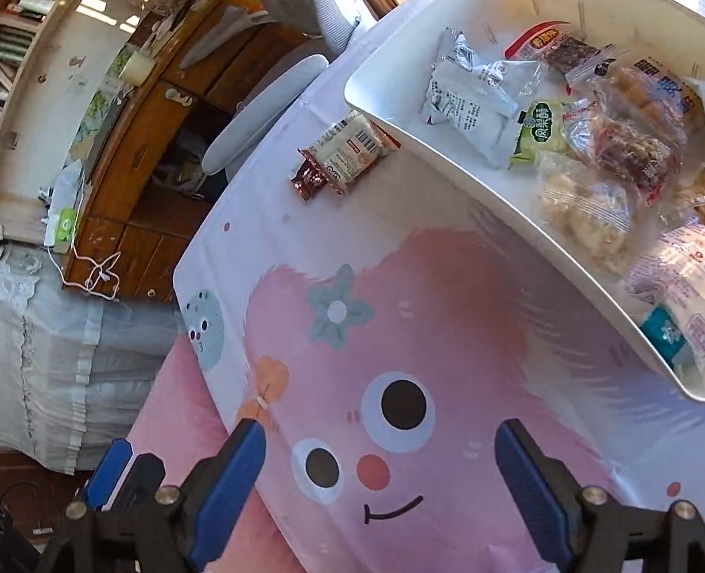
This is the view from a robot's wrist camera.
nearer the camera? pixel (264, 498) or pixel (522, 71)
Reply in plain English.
Going with pixel (522, 71).

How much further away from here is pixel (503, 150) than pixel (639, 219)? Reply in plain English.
I'd say 80 mm.

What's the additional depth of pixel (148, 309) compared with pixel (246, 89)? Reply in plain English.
Roughly 467 mm farther from the camera.

